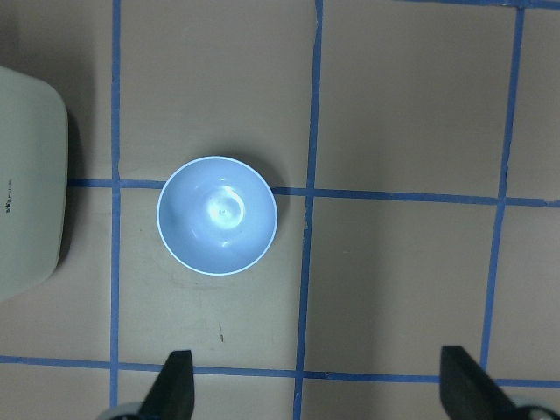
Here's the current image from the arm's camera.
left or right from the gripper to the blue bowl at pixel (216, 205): left
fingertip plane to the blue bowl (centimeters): 34.8
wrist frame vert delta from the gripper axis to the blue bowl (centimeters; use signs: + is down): -2.6
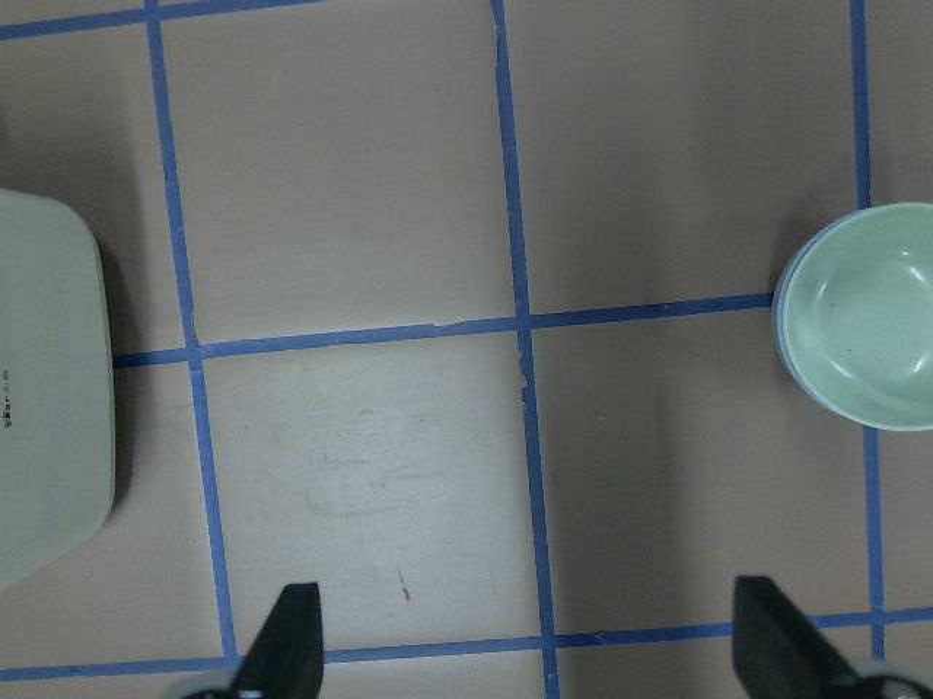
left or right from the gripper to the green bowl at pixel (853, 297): right
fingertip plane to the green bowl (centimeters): 31.3
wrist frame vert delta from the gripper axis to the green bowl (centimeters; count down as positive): -6.0
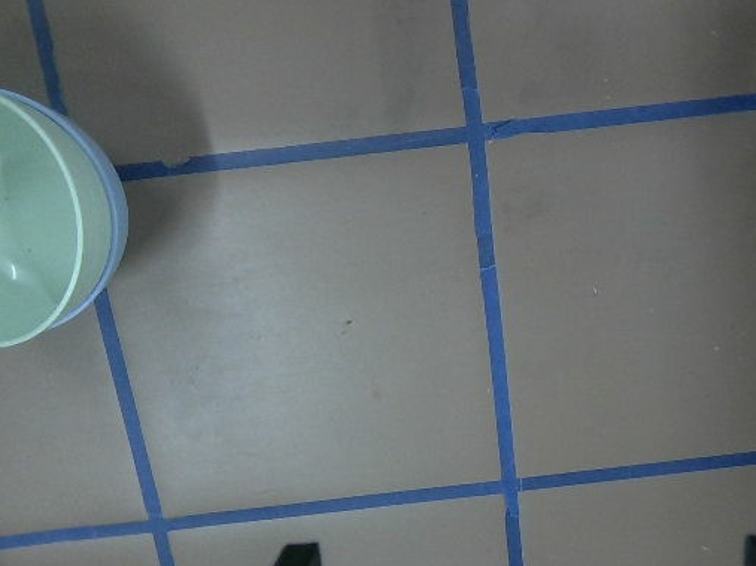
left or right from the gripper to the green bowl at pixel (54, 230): left
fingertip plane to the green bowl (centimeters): 26.3
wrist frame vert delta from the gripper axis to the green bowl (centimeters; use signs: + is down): -7.4
